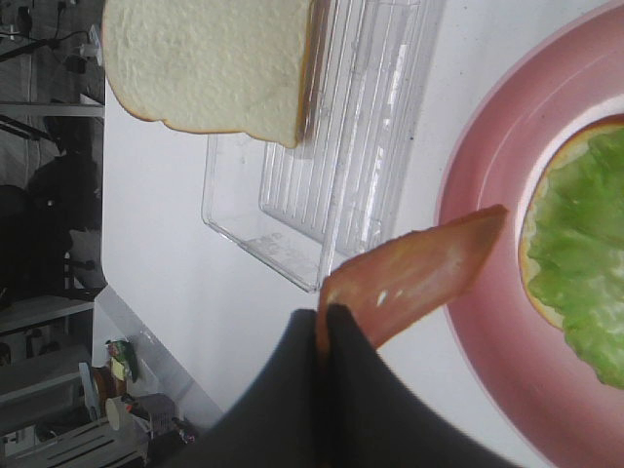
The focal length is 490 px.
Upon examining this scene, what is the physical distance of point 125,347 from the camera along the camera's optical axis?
46.49 inches

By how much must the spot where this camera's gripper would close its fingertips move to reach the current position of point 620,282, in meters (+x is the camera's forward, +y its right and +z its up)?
(0.070, 0.119, 0.005)

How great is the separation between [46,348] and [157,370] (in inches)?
93.20

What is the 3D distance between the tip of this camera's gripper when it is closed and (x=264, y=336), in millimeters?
307

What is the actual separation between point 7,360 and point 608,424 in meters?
3.33

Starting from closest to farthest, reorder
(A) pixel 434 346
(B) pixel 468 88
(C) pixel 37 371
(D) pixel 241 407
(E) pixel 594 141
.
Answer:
(D) pixel 241 407 < (E) pixel 594 141 < (B) pixel 468 88 < (A) pixel 434 346 < (C) pixel 37 371

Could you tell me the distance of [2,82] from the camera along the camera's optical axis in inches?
124.77

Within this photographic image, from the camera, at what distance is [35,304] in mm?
2602

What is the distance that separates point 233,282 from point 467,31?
286 mm

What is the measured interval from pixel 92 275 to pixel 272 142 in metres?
2.54

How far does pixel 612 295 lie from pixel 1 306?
7.714ft

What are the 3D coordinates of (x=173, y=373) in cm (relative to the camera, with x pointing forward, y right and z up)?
(106.5, -30.1, -34.5)

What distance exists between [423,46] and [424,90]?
0.079 feet

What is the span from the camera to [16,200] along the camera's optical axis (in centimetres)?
205.4

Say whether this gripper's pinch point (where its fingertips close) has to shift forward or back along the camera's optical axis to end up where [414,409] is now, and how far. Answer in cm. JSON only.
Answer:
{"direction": "back", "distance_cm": 4.6}

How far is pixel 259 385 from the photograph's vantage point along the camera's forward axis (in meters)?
0.08

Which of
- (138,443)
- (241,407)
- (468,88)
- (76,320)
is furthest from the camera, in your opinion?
(76,320)

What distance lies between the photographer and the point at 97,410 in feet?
3.76

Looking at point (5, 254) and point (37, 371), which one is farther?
point (37, 371)

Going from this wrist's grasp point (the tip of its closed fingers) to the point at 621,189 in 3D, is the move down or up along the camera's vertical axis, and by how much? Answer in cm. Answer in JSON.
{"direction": "up", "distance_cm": 4.1}

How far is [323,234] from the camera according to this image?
34.9cm

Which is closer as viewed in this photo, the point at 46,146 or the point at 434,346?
the point at 434,346

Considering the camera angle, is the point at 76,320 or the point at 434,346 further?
the point at 76,320

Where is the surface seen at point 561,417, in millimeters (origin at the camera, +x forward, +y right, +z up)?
(226, 114, -93)

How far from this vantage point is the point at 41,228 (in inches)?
86.42

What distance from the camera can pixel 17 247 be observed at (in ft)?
6.90

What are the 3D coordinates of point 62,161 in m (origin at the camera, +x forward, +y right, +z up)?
(2.348, -1.188, 0.256)
